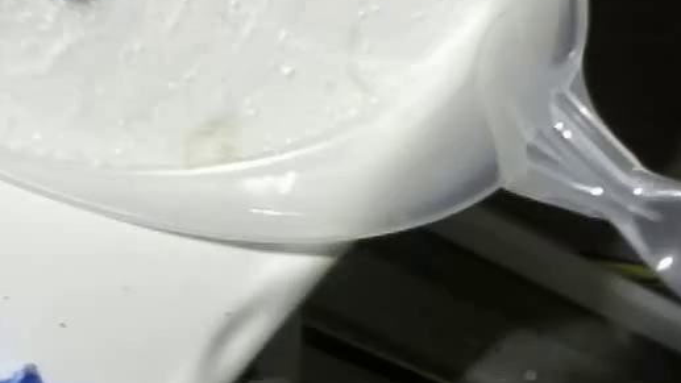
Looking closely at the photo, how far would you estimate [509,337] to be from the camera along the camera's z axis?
4.624 ft

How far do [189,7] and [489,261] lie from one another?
3.895 ft

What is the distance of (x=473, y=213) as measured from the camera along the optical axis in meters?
1.408

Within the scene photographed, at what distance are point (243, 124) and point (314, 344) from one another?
3.468 ft

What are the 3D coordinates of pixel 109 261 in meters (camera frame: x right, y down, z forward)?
(-0.086, 0.027, 0.363)

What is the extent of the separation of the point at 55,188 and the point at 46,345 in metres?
0.076

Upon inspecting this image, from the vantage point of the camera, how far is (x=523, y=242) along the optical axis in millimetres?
1445

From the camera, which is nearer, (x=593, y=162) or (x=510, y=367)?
(x=593, y=162)

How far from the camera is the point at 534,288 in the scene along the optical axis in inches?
57.90

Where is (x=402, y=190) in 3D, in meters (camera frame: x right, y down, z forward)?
(0.021, 0.000, 0.320)

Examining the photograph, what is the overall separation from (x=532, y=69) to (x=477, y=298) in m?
1.145

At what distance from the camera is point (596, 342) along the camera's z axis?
1.468 meters

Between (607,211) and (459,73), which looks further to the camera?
(459,73)

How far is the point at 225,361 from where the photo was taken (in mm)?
392

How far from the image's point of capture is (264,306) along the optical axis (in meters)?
0.376

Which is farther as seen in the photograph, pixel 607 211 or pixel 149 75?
pixel 149 75

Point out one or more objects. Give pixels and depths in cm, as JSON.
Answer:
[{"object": "pan", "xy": [289, 36], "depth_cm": 31.7}]

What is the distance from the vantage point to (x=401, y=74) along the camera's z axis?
32.5cm
